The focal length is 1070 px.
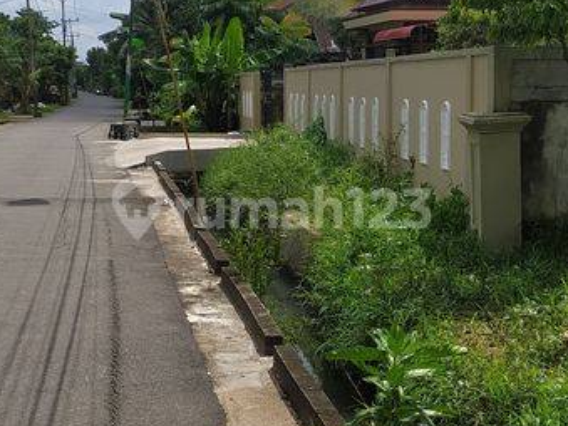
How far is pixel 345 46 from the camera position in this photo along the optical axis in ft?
137

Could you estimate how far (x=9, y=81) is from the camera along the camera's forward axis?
60.6 m

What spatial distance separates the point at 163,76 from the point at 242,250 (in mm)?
29779

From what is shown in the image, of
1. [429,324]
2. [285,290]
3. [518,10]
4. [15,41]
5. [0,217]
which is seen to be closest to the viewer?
[429,324]

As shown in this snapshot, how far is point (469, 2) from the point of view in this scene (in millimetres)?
9488

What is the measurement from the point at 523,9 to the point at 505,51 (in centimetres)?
90

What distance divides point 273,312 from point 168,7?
44.0 meters

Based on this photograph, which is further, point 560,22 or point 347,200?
point 347,200

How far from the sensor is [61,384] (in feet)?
21.7

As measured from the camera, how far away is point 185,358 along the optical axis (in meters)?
7.41

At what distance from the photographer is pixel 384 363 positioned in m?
5.92

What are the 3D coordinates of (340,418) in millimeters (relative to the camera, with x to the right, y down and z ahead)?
(314, 1133, 5892)

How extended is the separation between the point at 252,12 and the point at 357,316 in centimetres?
2940

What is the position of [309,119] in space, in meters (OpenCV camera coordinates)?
(0.49, -1.81, 20.80)

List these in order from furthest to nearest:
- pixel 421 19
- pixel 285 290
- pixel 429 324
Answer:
pixel 421 19 → pixel 285 290 → pixel 429 324

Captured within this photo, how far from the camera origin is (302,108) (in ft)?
72.0

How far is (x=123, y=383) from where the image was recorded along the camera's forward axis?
22.1 feet

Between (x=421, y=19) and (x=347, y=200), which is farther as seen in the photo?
(x=421, y=19)

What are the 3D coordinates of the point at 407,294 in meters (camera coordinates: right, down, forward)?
(0.96, 0.63, 8.26)

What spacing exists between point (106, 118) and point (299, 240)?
1604 inches

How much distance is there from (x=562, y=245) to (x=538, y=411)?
4560mm

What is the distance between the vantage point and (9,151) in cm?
2655

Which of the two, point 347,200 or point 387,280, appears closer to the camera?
point 387,280
